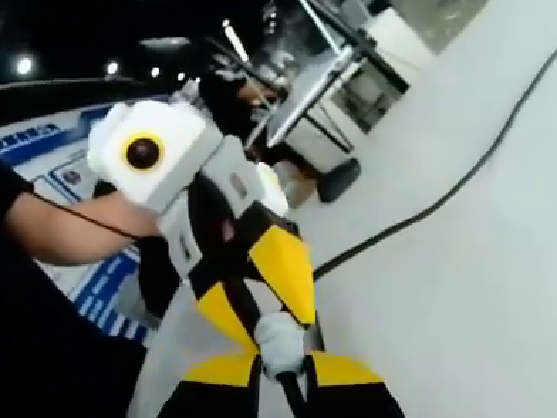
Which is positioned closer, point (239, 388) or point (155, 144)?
point (239, 388)

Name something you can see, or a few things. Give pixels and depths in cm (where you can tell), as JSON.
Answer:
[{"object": "dark strand", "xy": [299, 404]}, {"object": "gland", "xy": [280, 344], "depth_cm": 11.2}]

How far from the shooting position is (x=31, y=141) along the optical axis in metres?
1.66

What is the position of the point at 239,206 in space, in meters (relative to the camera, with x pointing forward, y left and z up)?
(0.175, 0.023, 0.001)

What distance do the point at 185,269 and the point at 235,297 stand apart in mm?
45

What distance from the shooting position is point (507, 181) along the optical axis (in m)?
0.23

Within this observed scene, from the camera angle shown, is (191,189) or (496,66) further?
(496,66)

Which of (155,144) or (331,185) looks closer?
(155,144)

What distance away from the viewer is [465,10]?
2.23 meters

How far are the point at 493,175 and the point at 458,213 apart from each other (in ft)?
0.19

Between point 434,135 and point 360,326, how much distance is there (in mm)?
287

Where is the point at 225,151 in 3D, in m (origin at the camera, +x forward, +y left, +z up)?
(0.192, 0.035, 0.038)

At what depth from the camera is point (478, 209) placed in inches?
9.76

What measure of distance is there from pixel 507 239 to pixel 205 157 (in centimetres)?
24.9

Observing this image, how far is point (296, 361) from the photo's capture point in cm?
10.7

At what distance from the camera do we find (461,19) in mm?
2224

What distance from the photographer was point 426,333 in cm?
21.5

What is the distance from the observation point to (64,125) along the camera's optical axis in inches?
80.07
